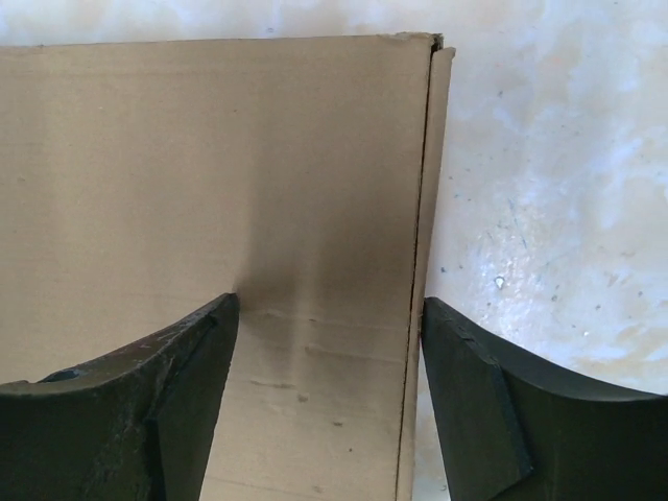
What distance separates point (411,248) from the camera, in centimetres? Format: JSON
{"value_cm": 13.7}

camera to point (207,231) distance pls
Answer in centimetres. Format: JSON
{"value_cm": 14.9}

depth of point (363,96)
Answer in centimetres. Format: JSON
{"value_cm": 13.0}

If I drew a straight line from point (363,96) to point (207,231), how long would it be, in centimetres? Format: JSON
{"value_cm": 7.2}

Guess how far point (326,164) is from the lens. Answer in centimetres. Format: JSON
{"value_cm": 13.7}

what depth is point (207,424) at
Answer in centimetres. Format: JSON
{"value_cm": 11.7}

Let me check the distance from point (123,255) to point (161,225). Answer in centimetres. Format: JSON
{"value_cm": 2.1}

